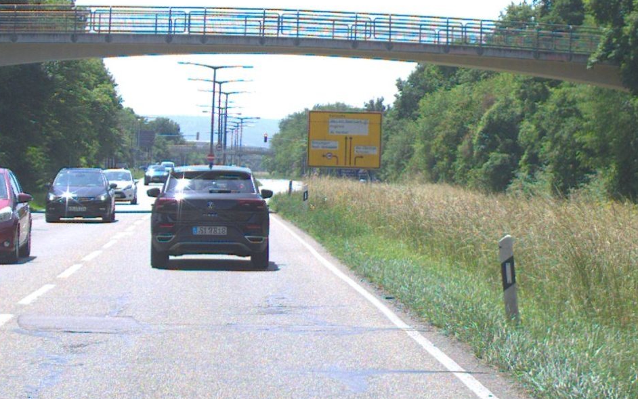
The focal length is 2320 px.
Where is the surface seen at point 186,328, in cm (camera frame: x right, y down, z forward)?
(-122, 117, 2130)

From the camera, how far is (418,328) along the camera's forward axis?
72.1ft

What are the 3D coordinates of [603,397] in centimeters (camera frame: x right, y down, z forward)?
(172, 119, 1412)

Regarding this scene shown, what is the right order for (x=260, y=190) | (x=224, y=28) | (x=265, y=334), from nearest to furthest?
(x=265, y=334) < (x=260, y=190) < (x=224, y=28)

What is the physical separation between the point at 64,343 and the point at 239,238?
45.5ft

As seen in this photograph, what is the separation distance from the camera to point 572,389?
14.9 metres

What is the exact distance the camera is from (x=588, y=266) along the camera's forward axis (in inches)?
928

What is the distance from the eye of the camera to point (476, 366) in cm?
1757

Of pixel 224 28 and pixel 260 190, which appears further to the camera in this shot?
pixel 224 28

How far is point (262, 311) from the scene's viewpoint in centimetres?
2380

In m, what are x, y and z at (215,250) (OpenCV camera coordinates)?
(-1.50, 0.72, 33.39)

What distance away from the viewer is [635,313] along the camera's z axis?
22.9m

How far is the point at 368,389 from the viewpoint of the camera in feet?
52.0

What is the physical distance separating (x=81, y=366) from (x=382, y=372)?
2242 millimetres

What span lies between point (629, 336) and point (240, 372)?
15.9 feet

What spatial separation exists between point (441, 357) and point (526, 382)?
210cm

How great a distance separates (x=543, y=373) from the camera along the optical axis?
1631 centimetres

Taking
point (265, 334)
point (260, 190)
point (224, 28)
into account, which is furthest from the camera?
point (224, 28)

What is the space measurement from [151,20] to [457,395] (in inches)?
2557

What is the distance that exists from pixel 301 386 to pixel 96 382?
1.45m

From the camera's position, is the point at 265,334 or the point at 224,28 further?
the point at 224,28

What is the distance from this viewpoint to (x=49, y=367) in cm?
1719
